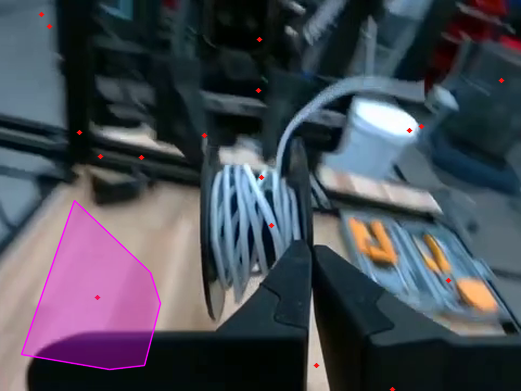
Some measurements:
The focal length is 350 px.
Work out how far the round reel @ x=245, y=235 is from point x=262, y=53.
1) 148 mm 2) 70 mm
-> 1)
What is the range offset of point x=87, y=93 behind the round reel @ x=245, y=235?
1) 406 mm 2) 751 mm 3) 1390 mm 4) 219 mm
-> 1)
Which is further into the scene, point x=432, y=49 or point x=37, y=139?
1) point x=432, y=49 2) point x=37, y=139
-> 1)
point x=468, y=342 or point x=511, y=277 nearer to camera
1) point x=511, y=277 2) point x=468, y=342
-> 2)
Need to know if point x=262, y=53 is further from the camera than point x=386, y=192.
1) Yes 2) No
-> 2)
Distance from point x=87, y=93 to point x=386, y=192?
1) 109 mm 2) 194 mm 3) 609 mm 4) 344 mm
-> 3)
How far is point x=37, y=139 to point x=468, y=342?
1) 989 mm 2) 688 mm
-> 2)
